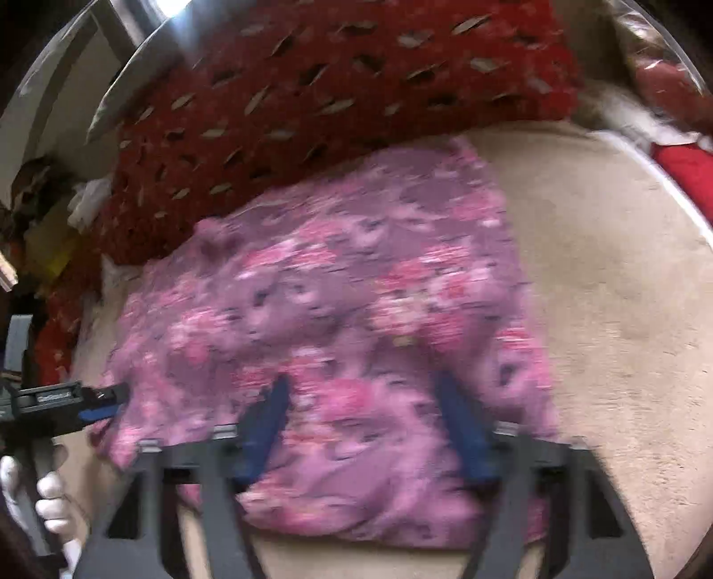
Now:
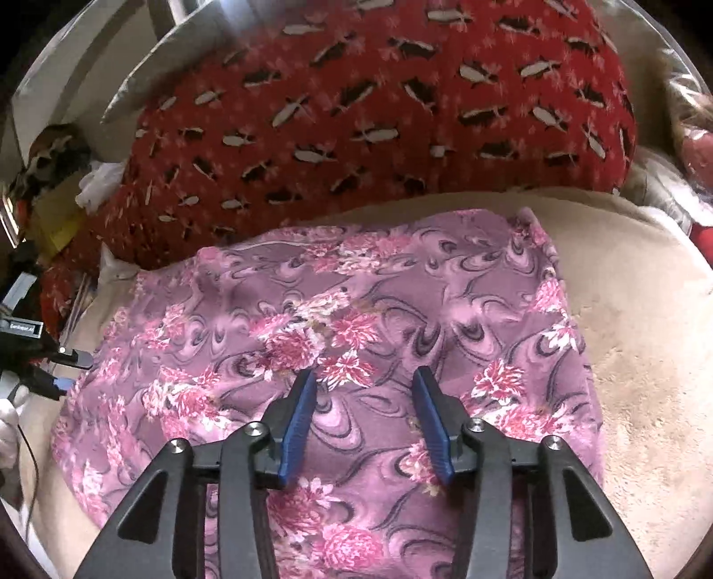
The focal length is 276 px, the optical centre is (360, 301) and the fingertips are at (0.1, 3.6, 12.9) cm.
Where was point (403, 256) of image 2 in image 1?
[359, 191]
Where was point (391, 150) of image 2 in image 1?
[349, 116]
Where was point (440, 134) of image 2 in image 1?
[390, 96]
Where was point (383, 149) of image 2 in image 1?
[343, 117]
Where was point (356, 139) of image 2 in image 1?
[319, 113]
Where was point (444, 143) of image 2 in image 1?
[395, 103]
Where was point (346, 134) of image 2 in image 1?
[310, 110]
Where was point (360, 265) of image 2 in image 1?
[327, 204]
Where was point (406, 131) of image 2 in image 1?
[360, 99]
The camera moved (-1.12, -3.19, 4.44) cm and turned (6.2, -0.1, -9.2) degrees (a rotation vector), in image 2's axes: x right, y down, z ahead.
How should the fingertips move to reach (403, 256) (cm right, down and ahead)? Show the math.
In image 1: (359, 191)
Lens distortion: too large to triangulate
Depth by eye ≈ 16.2 cm
Right of the camera = (x - centre x) · depth / focal length = (403 - 360) · 16.2 / 276 = 2.5 cm
Down from the camera = (y - centre y) · depth / focal length = (256 - 301) · 16.2 / 276 = -2.6 cm
Offset = (right, down, depth) - fingertips = (2.5, -2.6, 16.2) - (0.1, 3.6, 12.9) = (2.4, -6.2, 3.3) cm
Between the fingers? no
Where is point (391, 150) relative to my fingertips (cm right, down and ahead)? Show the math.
In image 1: (349, 116)
Lens distortion: too large to triangulate
Depth by eye ≈ 27.6 cm
Right of the camera ≈ 3.6 cm
Down from the camera ≈ -17.1 cm
Offset = (right, down, depth) - fingertips = (3.6, -17.1, 27.6) - (0.1, 3.6, 12.9) = (3.5, -20.7, 14.7) cm
Between the fingers? no
